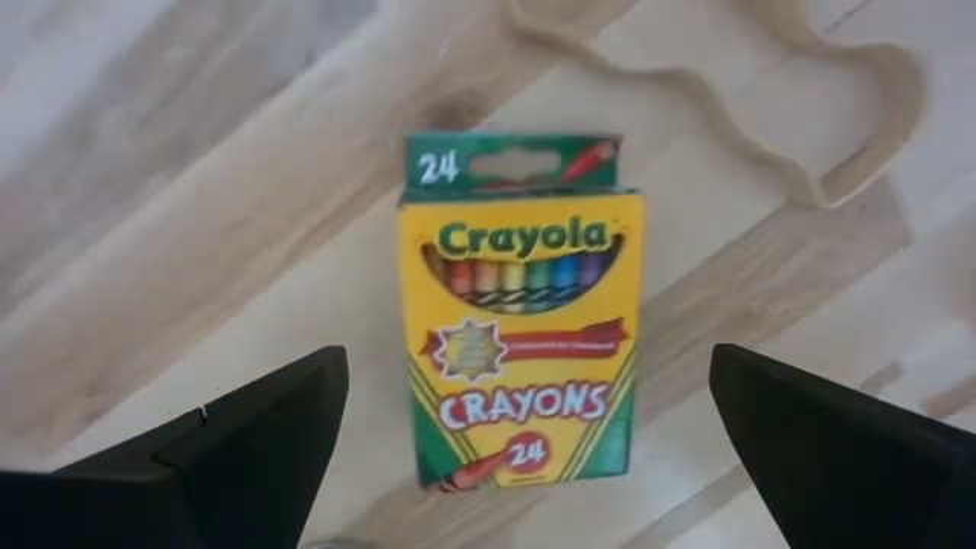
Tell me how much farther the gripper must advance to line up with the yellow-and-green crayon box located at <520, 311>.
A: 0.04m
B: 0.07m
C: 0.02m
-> A
